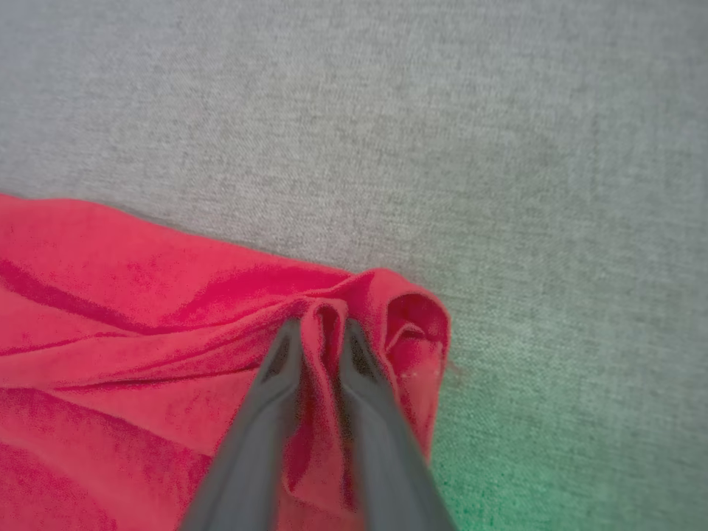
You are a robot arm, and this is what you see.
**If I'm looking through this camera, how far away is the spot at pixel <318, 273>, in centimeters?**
10.4 centimeters or so.

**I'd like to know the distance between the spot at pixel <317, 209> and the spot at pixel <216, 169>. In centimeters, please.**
Best guess: 4.0 centimeters.

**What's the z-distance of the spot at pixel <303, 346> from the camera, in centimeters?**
I'd say 8.7 centimeters.

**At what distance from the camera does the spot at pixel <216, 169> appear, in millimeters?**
I'd estimate 125 millimeters.

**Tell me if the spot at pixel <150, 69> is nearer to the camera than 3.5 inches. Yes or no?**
no

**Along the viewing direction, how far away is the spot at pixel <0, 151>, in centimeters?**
About 14.4 centimeters.

